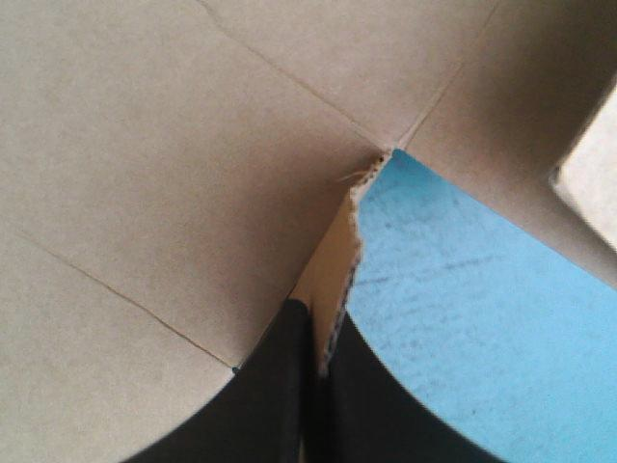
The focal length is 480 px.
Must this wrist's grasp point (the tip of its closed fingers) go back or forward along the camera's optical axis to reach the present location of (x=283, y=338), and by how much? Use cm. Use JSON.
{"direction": "back", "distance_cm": 2.6}

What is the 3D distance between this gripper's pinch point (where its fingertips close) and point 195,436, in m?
0.06

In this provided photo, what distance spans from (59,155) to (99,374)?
97 millimetres

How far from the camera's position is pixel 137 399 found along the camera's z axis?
0.22m

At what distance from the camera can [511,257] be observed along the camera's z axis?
24.3 centimetres

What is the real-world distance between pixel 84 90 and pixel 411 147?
14.2 cm

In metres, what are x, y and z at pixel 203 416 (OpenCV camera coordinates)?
(-0.015, 0.030, 0.070)

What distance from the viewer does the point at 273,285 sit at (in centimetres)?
22.1

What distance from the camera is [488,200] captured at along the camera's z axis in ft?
0.77

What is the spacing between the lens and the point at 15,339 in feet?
0.66

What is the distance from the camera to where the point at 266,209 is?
0.704 ft

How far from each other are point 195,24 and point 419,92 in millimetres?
102

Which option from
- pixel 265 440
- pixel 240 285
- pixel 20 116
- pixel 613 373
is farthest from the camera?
pixel 613 373

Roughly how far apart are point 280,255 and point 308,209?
2.5 centimetres

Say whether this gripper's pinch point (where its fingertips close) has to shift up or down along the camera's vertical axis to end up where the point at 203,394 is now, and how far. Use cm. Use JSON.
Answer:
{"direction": "down", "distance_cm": 5.4}

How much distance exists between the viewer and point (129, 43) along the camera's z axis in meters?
0.19

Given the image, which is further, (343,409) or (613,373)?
(613,373)

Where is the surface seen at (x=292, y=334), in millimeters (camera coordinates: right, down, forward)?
(-3, 26, 98)

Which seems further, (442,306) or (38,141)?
(442,306)

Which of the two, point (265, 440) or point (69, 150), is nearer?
point (265, 440)

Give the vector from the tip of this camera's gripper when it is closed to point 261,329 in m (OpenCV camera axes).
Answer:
(-0.023, 0.024, 0.102)

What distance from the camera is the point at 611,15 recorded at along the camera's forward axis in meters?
0.23

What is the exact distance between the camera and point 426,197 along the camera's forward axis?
0.749 ft

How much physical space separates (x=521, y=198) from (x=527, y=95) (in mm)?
50

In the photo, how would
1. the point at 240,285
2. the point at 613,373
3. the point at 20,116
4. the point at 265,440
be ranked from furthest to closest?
the point at 613,373 > the point at 240,285 > the point at 20,116 > the point at 265,440

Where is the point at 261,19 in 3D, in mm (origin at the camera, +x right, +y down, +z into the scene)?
(-19, -80, 201)

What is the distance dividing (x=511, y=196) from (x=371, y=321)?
9.2cm
